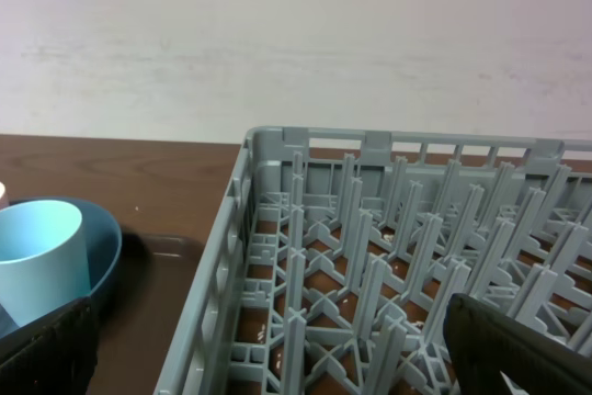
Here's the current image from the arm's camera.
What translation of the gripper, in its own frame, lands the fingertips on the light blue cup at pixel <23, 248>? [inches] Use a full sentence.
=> It's 7.6 in to the left, 3.4 in down and 6.6 in forward.
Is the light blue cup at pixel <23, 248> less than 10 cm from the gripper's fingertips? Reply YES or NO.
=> NO
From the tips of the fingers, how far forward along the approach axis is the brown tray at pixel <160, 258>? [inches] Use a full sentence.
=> Moving straight along its axis, the tool tip reaches the level of the brown tray at pixel <160, 258> after 9.1 in.
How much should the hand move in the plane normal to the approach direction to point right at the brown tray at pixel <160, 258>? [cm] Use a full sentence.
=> It's 10.6 cm to the left and 13.7 cm down in the gripper's frame.
